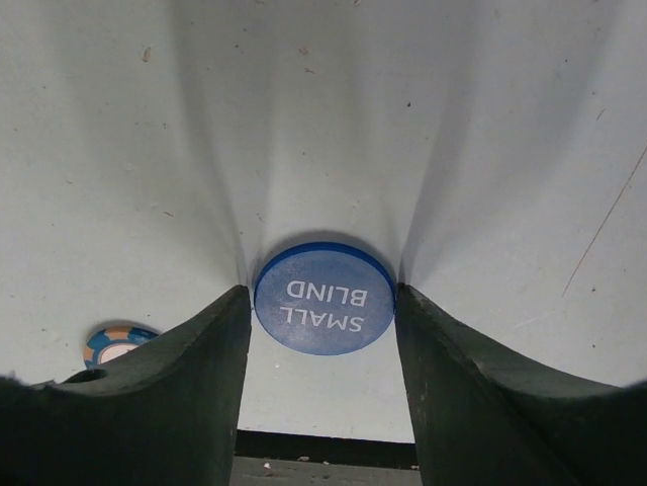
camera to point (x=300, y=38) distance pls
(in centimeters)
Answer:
Looks like 10.5 centimeters.
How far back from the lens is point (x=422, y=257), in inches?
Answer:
Point (x=422, y=257) sits about 5.5 inches away.
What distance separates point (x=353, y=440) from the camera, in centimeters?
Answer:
About 20.0 centimeters.
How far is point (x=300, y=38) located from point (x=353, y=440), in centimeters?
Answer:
The distance is about 17.1 centimeters.
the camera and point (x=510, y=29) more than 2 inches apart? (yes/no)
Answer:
yes
